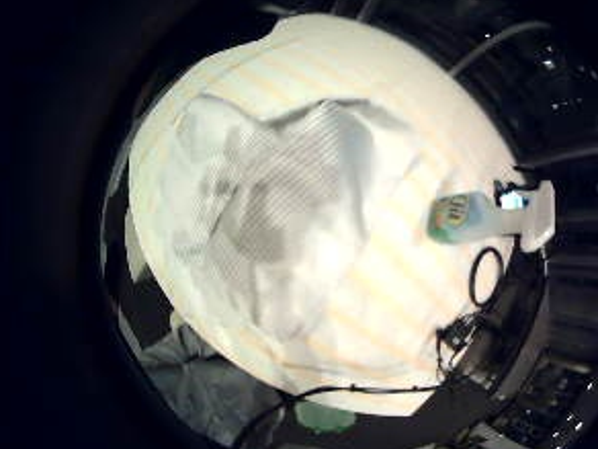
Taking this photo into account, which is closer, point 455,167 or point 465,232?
point 465,232

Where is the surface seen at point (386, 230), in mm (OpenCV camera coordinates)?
(131, 9, 232)

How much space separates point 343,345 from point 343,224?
20.5cm

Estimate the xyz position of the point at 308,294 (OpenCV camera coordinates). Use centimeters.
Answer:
(0.8, 9.7, 22.5)

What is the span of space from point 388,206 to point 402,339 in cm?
25.1

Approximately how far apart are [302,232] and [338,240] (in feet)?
0.17

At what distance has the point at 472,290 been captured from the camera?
19.8 cm

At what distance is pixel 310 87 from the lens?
10.20 inches

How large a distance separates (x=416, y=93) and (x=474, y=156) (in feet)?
0.71

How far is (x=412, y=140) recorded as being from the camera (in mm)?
218

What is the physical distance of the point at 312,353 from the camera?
9.28 inches

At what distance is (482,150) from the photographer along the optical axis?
0.22 metres

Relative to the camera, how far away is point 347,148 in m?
0.23

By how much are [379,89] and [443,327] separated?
20.98 inches

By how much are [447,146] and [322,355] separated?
48.8 cm

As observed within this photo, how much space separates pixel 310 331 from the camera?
0.766 ft

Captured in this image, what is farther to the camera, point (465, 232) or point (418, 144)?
point (418, 144)

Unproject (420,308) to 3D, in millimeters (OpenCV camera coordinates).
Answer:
(206, 156, 218)

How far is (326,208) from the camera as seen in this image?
22.9cm

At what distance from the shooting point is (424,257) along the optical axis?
222 millimetres

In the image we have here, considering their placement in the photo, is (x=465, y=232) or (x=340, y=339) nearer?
(x=465, y=232)
